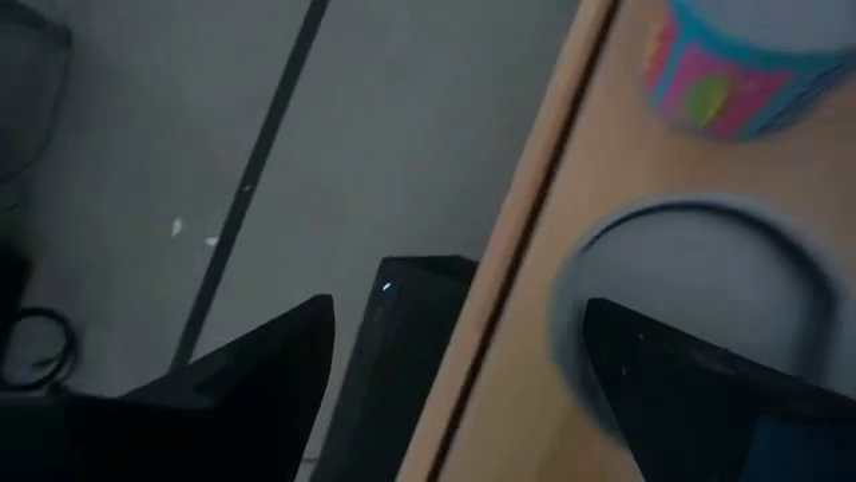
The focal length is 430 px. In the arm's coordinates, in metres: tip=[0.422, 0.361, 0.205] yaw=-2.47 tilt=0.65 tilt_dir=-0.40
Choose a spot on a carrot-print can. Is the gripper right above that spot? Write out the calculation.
Carrot-print can: at (736, 81)
Going straight down, the gripper lands at: (510, 326)
Offset right in the picture ≈ 0.071 m
Offset up in the picture ≈ 0.064 m
Picture right, in the arm's axes = (cos(yaw), sin(yaw)) = (cos(-2.47), sin(-2.47)) = (-0.783, -0.622)
Picture up, in the arm's axes = (-sin(yaw), cos(yaw)) = (0.622, -0.783)
Move = offset right * picture right + offset up * picture up = 0.071 * (-0.783, -0.622) + 0.064 * (0.622, -0.783) = (-0.016, -0.094) m
New position = tip + move = (0.422, 0.361) + (-0.016, -0.094) = (0.406, 0.267) m
Distance to move = sqrt((-0.016)^2 + (-0.094)^2) = 0.095 m
Lined up (within 0.02 m)? 0.095 >= 0.02, so no
